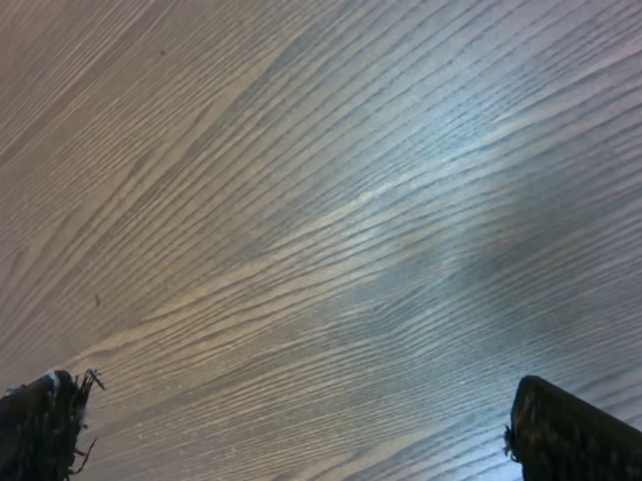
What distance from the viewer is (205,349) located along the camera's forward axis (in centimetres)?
35.6

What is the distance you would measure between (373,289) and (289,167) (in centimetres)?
10.6

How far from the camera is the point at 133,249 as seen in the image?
370 mm

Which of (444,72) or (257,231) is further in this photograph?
(257,231)

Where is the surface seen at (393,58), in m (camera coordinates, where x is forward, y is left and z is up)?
(0.282, -0.047, 0.118)

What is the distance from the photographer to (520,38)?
0.258 metres

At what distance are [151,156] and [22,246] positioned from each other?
18.5cm

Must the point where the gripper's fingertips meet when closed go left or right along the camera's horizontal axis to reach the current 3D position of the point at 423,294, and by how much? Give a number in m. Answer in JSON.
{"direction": "right", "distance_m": 0.072}

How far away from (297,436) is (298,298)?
110mm

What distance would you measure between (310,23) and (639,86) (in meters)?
0.201

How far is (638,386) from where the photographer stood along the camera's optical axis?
0.847 feet

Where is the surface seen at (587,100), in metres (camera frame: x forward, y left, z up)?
(0.250, -0.151, 0.079)

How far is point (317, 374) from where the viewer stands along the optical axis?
0.325 meters

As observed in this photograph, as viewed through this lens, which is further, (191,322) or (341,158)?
(191,322)

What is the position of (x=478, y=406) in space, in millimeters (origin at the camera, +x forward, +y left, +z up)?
(289, -103, -110)

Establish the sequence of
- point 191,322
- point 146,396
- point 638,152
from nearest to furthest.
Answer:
point 638,152
point 191,322
point 146,396

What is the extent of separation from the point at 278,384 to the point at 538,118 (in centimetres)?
25.7

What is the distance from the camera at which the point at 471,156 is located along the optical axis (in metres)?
0.274

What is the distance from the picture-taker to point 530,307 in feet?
0.894

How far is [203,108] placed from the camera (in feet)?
1.090

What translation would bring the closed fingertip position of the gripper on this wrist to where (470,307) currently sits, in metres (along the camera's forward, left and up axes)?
(0.189, -0.100, -0.009)

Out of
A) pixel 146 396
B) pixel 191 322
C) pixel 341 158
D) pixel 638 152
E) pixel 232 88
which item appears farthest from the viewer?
pixel 146 396

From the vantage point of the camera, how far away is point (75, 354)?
40.7 cm

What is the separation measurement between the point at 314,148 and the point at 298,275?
93 millimetres

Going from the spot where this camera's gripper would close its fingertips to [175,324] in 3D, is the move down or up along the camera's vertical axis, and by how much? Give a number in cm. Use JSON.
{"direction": "down", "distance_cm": 3.7}

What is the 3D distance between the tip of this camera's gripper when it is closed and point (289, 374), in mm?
249

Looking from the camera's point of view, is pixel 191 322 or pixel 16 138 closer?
pixel 191 322
